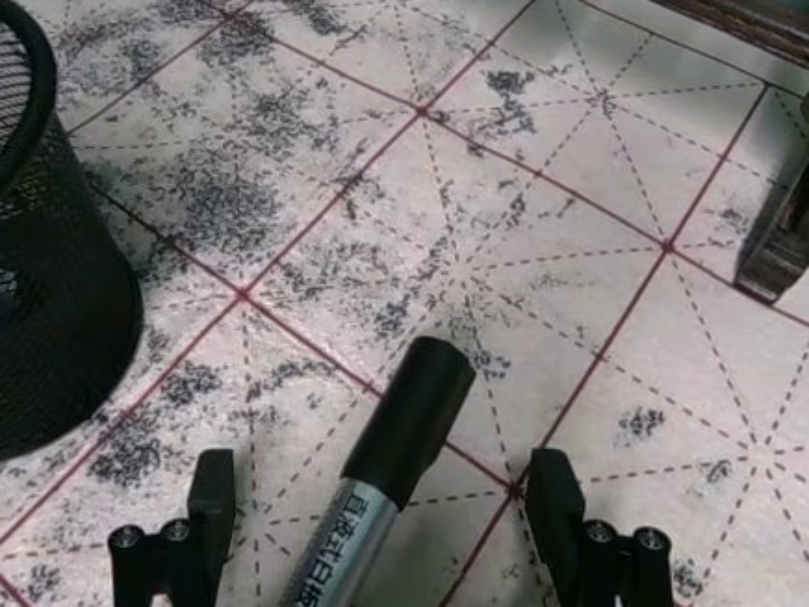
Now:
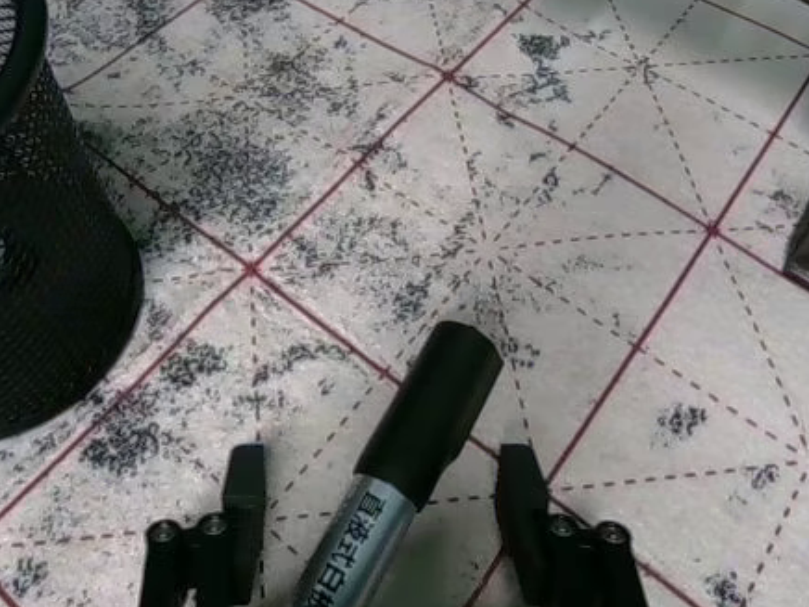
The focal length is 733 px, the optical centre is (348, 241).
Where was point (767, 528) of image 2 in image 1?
[721, 518]
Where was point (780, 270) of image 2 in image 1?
[730, 282]
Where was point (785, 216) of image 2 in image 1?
[735, 232]
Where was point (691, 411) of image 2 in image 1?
[650, 413]
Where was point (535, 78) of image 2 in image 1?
[502, 112]
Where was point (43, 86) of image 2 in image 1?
[53, 133]
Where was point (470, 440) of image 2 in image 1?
[446, 446]
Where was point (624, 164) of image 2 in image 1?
[586, 188]
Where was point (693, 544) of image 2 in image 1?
hidden
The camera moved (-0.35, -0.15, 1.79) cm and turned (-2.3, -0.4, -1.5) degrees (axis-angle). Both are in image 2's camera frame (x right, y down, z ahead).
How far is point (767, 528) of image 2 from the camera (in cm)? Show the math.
In image 1: (721, 518)
Lens distortion: small
Corrected for the turn = (721, 518) rotated by (2.3, 0.4, 1.5) degrees = (715, 495)
Shift in x = 715 − 767 = -52 px
Pixels from centre = 715 − 348 = 367 px
Depth = (focal length × move right − pixels from centre × move ahead) / shift = (733 × (-0.35) − 367 × 1.79) / (-52) = (-256.55 − 656.93) / (-52) = -913.48 / (-52) = 17.6 cm
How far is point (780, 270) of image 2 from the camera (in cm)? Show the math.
In image 1: (730, 282)
Lens distortion: small
Corrected for the turn = (730, 282) rotated by (2.3, 0.4, 1.5) degrees = (735, 263)
Shift in x = 735 − 780 = -45 px
Pixels from centre = 735 − 348 = 387 px
Depth = (focal length × move right − pixels from centre × move ahead) / shift = (733 × (-0.35) − 387 × 1.79) / (-45) = (-256.55 − 692.73) / (-45) = -949.28 / (-45) = 21.1 cm
